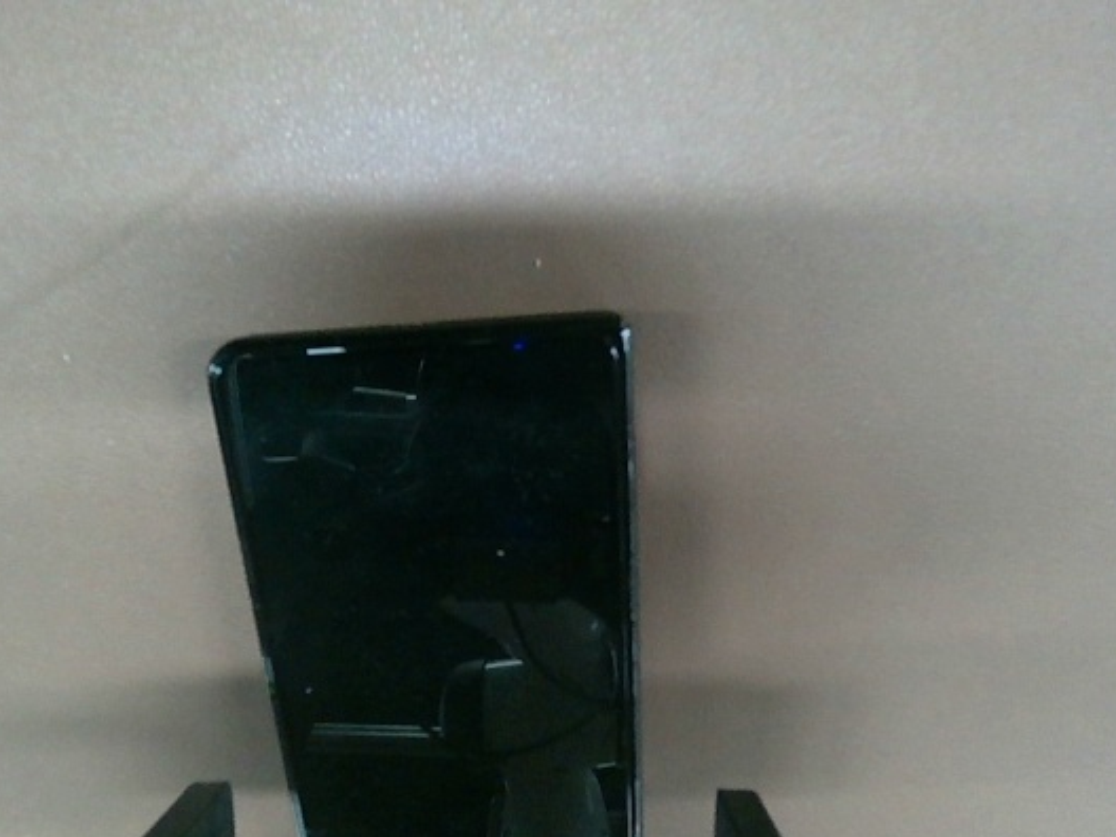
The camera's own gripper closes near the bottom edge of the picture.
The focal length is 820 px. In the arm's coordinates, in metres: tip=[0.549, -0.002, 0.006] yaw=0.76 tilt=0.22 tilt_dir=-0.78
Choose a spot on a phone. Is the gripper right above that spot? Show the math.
Phone: at (436, 633)
Going straight down, the gripper lands at: (482, 808)
Gap right in the picture ~ -0.007 m
Gap up in the picture ~ 0.042 m
Picture right, in the arm's axes = (cos(yaw), sin(yaw)) = (cos(0.76), sin(0.76)) = (0.725, 0.689)
Picture up, in the arm's axes = (-sin(yaw), cos(yaw)) = (-0.689, 0.725)
Move = gap right * picture right + gap up * picture up = -0.007 * (0.725, 0.689) + 0.042 * (-0.689, 0.725) = (-0.034, 0.026) m
Goal = tip + move = (0.549, -0.002) + (-0.034, 0.026) = (0.515, 0.024) m
Length of the move = sqrt((-0.034)**2 + 0.026**2) = 0.043 m
Lined up (within 0.02 m)? 0.043 >= 0.02, so no
